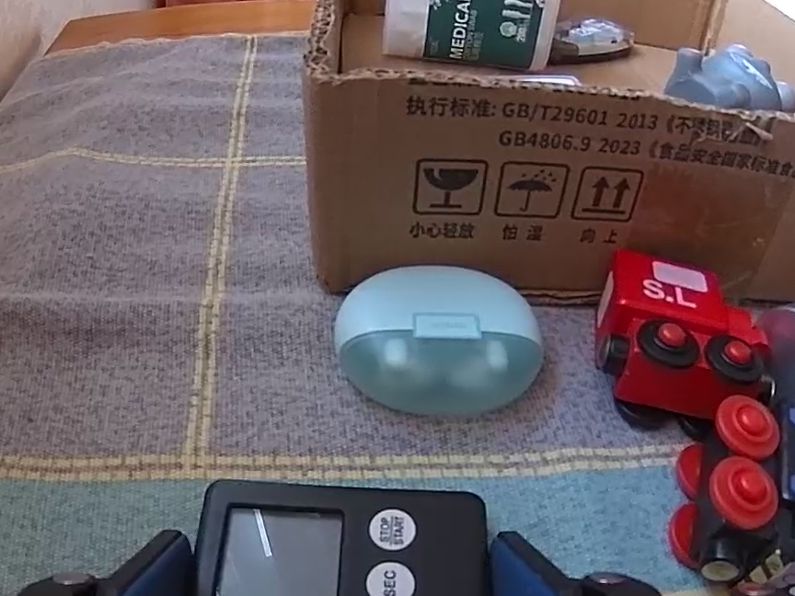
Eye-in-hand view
Input: The plaid blanket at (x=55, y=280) vs the black digital timer, which is nearer the lens? Answer in a sentence.
Output: The black digital timer is in front.
Input: Any idea how wide the mint case is? Round it. Answer in a sentence.
Output: I'd put it at 0.06 metres.
